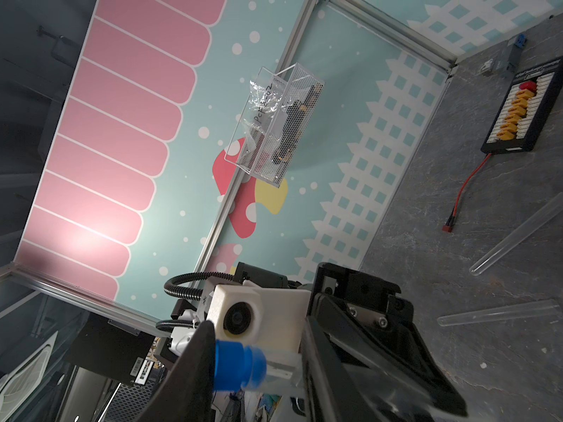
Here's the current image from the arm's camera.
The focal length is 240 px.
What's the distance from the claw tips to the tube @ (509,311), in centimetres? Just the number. 42.3
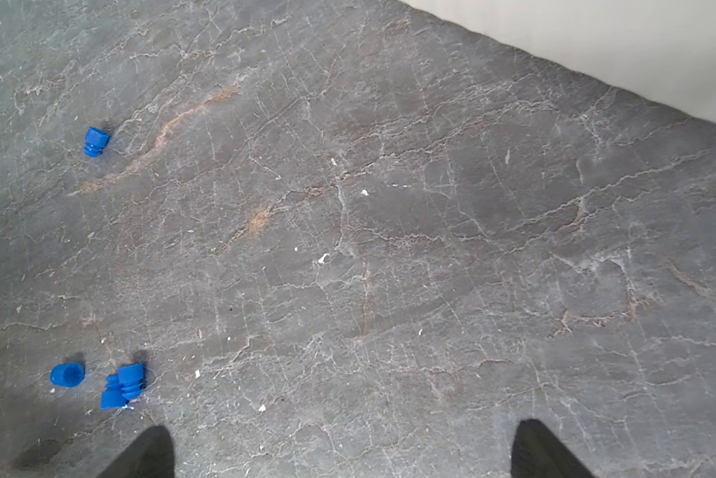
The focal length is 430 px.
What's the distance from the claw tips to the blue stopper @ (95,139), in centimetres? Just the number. 34.2
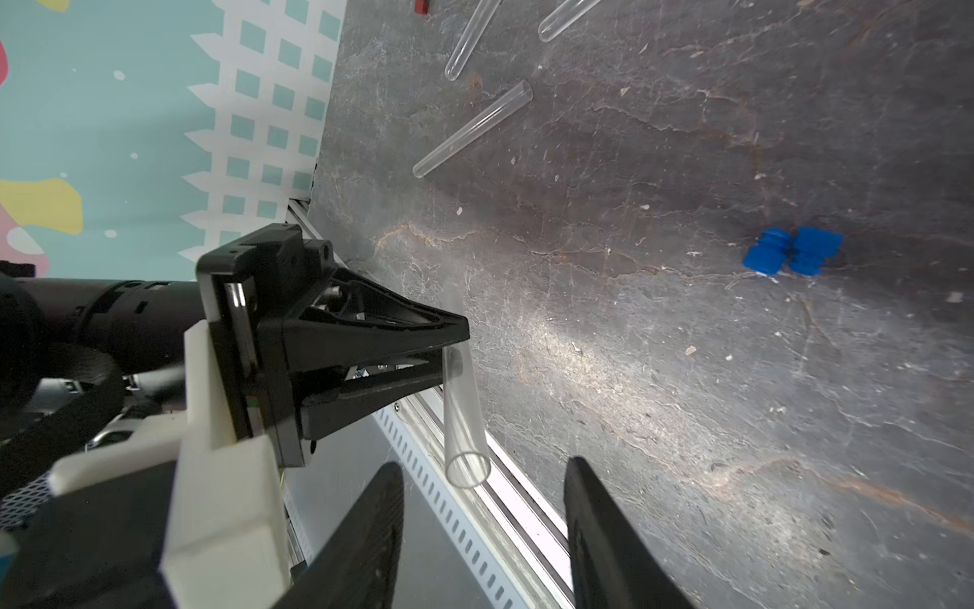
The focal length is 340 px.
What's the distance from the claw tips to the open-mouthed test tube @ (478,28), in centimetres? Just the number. 35.9
